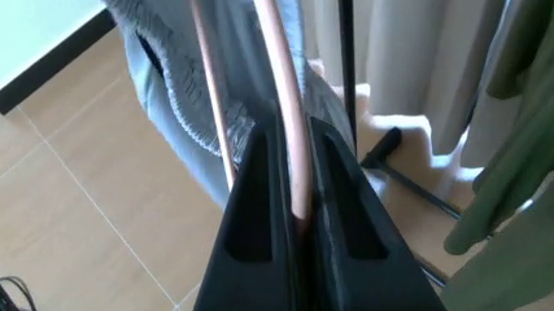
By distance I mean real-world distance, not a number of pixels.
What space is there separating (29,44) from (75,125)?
0.417 m

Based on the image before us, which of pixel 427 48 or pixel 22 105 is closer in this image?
pixel 427 48

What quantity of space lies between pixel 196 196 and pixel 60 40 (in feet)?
3.109

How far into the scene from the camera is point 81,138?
1.396m

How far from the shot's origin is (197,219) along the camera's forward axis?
3.826 feet

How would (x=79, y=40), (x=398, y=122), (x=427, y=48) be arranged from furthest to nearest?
1. (x=79, y=40)
2. (x=398, y=122)
3. (x=427, y=48)

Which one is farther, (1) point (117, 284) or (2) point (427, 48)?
(1) point (117, 284)

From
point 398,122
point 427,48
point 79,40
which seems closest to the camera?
point 427,48

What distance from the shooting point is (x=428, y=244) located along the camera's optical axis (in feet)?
3.246

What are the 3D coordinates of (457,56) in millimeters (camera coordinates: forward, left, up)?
(819, -346, 191)

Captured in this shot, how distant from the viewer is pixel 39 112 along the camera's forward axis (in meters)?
1.506

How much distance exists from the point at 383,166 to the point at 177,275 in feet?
1.989

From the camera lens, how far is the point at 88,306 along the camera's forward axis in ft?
3.721

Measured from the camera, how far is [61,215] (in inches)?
50.43

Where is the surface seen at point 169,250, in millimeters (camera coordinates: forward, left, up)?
(1144, 294, -260)

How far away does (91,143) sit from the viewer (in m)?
1.377

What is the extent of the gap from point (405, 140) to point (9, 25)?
140.7 cm

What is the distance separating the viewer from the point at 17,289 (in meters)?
1.204

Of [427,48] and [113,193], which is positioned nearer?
[427,48]

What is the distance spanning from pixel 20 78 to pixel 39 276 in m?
0.769

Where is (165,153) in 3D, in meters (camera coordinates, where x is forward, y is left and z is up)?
(1.283, 0.343, 0.006)

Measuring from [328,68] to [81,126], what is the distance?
2.836 feet

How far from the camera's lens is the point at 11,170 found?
141.6cm
